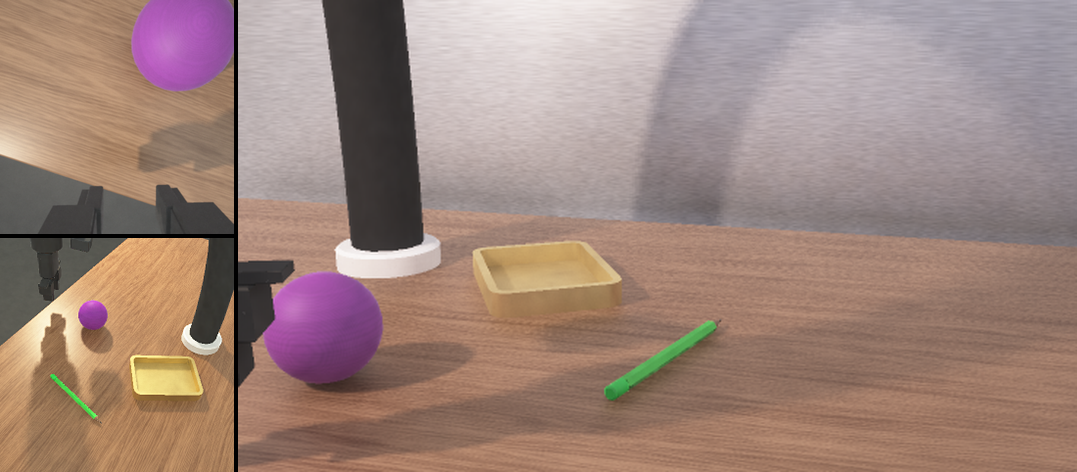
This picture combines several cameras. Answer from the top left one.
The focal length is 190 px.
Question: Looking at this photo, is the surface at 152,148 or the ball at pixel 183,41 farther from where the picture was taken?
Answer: the surface at 152,148

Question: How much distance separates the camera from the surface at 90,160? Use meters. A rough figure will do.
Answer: 0.17 meters

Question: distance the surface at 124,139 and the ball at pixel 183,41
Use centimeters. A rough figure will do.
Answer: 9 centimeters

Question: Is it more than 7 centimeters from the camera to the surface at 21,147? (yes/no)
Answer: yes

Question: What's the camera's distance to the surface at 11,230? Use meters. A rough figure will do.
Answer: 0.90 meters

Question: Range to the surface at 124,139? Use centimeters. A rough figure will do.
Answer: 17 centimeters

